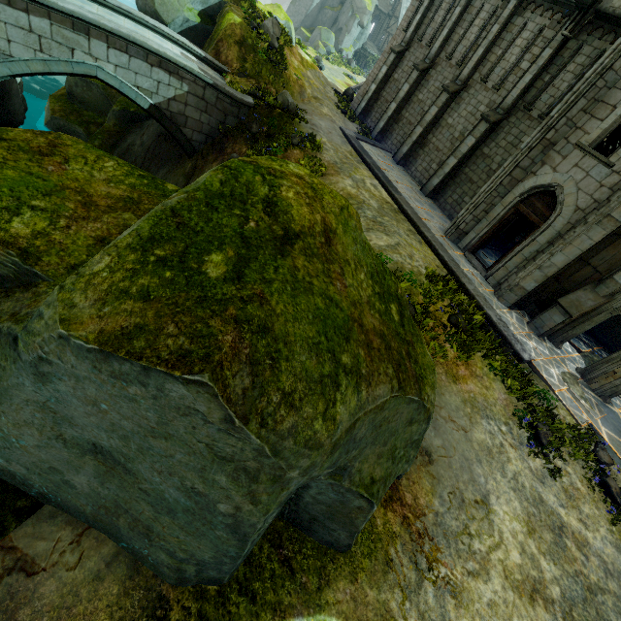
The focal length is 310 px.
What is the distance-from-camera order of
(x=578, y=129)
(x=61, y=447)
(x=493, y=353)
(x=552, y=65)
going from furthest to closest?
(x=552, y=65) → (x=578, y=129) → (x=493, y=353) → (x=61, y=447)

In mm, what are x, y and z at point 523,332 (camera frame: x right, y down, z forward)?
(7819, 801, 11398)

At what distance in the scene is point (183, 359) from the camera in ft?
7.51

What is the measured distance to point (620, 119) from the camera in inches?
391

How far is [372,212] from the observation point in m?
12.7

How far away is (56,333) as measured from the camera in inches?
95.0

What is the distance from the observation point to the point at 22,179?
3.82 meters

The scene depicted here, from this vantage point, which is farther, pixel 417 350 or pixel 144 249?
pixel 417 350

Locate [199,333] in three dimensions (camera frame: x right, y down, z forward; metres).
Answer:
(-0.85, 0.18, 2.39)

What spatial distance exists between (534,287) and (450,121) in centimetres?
1098

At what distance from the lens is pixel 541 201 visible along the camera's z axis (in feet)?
38.3

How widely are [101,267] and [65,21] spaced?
1401 centimetres

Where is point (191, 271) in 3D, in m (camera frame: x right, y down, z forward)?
(-1.03, -0.34, 2.69)

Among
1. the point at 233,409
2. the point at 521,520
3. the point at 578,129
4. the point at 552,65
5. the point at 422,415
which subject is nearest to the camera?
the point at 233,409

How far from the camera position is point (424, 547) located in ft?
16.7

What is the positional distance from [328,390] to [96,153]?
4.96 meters

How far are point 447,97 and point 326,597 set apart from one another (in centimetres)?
2108

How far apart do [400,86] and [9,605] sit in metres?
26.0

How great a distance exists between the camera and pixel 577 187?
10.7 m

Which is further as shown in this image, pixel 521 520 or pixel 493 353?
pixel 493 353

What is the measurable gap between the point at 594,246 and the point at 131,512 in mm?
14182

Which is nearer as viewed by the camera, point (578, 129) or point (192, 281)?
point (192, 281)

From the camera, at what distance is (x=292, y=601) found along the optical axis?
3895mm
